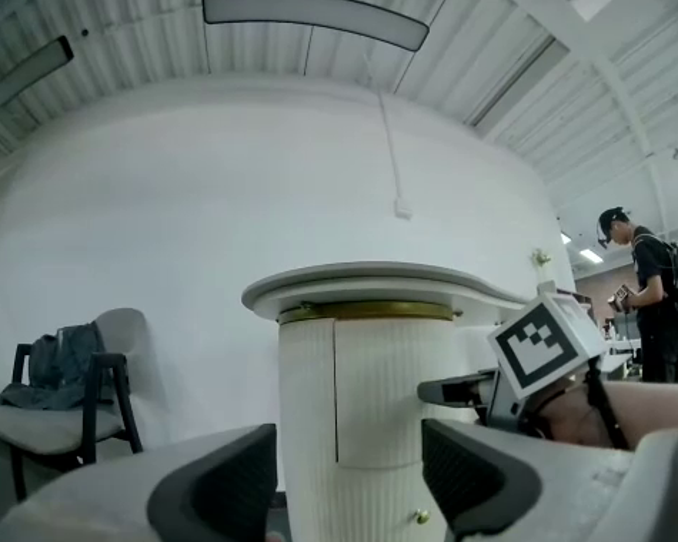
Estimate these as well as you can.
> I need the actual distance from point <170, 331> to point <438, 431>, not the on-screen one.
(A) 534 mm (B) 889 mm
B
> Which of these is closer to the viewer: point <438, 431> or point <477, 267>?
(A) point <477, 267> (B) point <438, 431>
B
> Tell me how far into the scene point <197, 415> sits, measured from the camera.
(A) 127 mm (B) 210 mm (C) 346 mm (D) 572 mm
D
